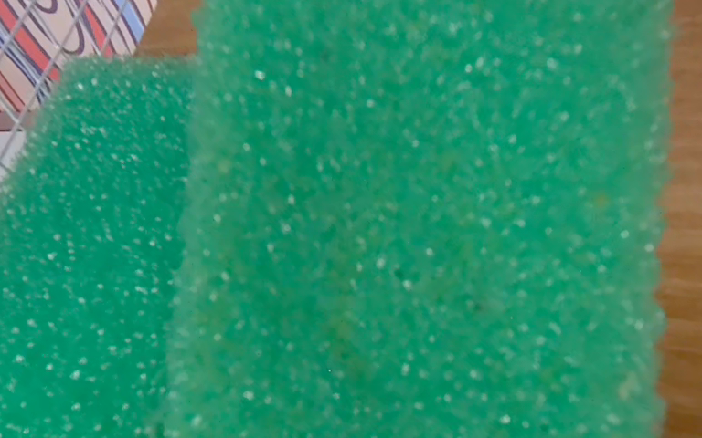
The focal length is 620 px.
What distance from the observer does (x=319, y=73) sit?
9.0 cm

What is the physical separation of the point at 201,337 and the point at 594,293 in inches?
2.09

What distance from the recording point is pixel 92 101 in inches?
6.53

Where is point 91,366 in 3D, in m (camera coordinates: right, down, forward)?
(-0.051, 0.028, 0.120)

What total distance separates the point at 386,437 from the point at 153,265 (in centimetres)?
7.2

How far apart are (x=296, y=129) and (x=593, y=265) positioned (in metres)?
0.04

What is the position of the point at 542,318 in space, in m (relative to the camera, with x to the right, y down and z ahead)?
(0.025, 0.013, 0.080)

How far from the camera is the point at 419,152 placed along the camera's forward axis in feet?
0.28

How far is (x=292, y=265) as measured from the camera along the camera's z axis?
0.276 ft

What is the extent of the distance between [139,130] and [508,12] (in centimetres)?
9.9

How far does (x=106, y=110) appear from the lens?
6.42 inches

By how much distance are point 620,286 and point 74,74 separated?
0.493 ft

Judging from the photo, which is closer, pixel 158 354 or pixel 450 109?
pixel 450 109

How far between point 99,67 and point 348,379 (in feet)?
0.42

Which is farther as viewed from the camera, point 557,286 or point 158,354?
point 158,354

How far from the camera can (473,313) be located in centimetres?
8.1

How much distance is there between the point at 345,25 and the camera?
0.09 meters

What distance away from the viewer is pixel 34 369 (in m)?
0.12

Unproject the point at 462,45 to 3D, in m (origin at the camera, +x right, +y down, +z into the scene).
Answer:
(0.016, -0.022, 0.090)

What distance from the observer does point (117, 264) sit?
0.13 meters
